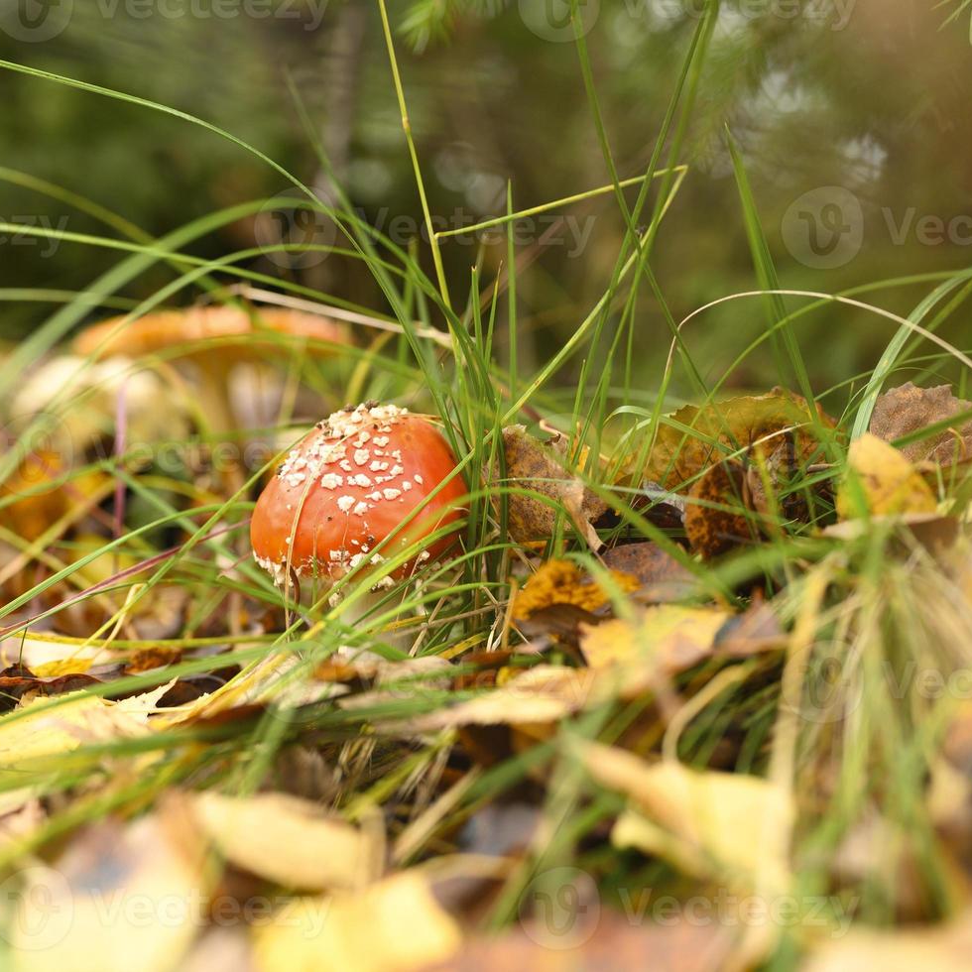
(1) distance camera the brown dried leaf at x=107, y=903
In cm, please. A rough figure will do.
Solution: Around 23 centimetres.
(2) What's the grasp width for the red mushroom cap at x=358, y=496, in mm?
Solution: Best guess: 55 millimetres.
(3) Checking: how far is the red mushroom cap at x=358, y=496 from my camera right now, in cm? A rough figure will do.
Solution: About 33 centimetres from the camera.
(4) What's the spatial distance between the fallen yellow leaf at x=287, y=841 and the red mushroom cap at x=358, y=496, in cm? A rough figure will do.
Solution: Approximately 11 centimetres.
